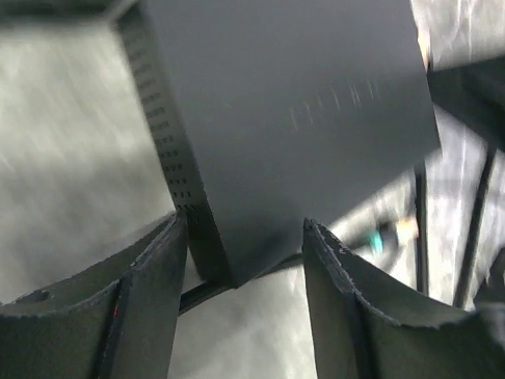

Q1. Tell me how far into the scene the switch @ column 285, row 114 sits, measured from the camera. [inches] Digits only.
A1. 6.2

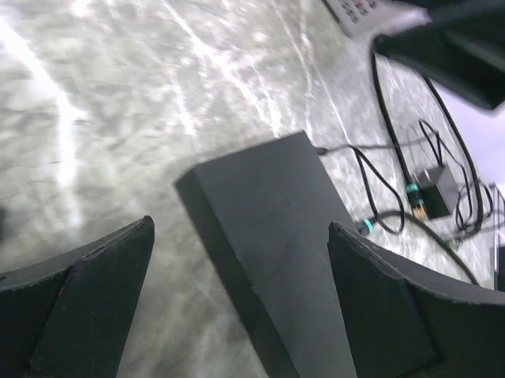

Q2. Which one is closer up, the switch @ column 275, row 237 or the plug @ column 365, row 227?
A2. switch

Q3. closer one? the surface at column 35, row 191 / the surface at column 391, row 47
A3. surface at column 35, row 191

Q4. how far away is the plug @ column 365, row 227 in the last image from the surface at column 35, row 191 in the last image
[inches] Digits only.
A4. 9.0

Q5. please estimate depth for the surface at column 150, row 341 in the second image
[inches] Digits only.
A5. 5.4

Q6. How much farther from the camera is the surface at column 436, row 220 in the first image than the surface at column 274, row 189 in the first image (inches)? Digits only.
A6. 4.7

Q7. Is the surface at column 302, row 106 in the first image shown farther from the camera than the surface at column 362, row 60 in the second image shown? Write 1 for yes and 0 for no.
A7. 0

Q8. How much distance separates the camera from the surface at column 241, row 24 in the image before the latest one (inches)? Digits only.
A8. 5.7

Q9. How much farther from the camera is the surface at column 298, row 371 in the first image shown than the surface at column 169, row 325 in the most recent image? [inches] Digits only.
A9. 1.8

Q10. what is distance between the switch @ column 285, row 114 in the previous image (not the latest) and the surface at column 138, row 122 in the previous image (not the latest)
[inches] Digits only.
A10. 2.2

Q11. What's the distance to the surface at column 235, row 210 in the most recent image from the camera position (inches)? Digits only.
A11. 6.3

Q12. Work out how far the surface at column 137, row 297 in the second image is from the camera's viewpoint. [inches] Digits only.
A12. 5.1

